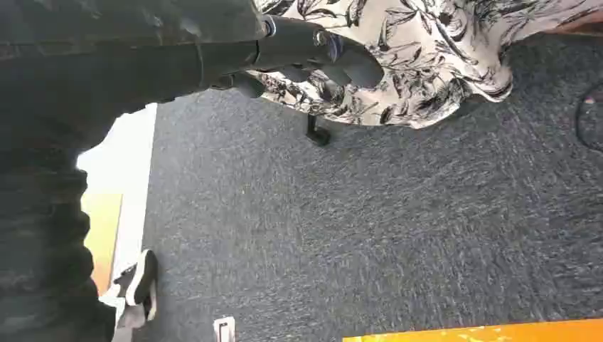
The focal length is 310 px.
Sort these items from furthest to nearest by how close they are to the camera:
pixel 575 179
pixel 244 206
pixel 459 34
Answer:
pixel 244 206 > pixel 575 179 > pixel 459 34

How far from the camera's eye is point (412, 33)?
362mm

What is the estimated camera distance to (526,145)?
475 mm

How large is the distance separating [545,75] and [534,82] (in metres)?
0.02

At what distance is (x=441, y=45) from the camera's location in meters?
0.36

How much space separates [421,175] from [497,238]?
168mm

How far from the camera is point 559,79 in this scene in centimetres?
45.7

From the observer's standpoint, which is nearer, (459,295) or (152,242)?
(459,295)

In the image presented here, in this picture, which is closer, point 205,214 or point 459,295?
point 459,295

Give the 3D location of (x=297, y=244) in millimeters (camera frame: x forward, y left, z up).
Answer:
(818, 9, -190)

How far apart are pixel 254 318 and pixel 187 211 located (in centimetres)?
66.2

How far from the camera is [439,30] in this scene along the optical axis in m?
0.32

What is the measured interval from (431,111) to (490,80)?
136mm

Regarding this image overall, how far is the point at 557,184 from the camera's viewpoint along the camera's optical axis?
439mm

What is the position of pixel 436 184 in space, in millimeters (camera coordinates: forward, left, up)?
(568, -251, -24)

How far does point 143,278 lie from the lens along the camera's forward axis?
4.922 feet

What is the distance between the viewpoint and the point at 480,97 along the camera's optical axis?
535mm

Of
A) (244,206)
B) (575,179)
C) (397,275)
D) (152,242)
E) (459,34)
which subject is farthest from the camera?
(152,242)

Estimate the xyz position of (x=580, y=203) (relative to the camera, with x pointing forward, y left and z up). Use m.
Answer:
(0.418, -0.383, -0.043)

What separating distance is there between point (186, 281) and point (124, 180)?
94.6 cm

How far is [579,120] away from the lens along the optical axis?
43.3 cm

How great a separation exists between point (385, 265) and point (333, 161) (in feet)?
0.91
